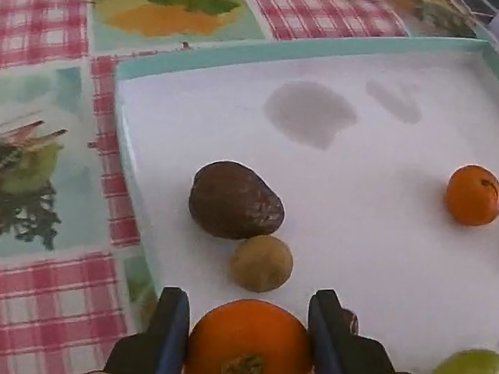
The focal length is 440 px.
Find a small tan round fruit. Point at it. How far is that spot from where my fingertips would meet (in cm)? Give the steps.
Where the fingertips would meet: at (242, 298), depth ≈ 13.1 cm
Small tan round fruit: at (262, 263), depth ≈ 17.8 cm
Forward = object depth - fingertip depth = 17.8 - 13.1 = 4.7 cm
Right of the fingertips ≈ 0.8 cm
Down from the fingertips ≈ -0.2 cm
Distance = sqrt(forward^2 + right^2 + down^2) = sqrt(4.7^2 + 0.8^2 + (-0.2)^2) = 4.8 cm
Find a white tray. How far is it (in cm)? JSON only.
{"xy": [429, 286], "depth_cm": 21.1}
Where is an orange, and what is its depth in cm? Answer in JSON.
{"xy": [249, 354], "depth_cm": 10.1}
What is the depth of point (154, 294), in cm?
18.6
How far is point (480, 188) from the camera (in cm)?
21.6
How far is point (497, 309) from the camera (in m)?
0.212
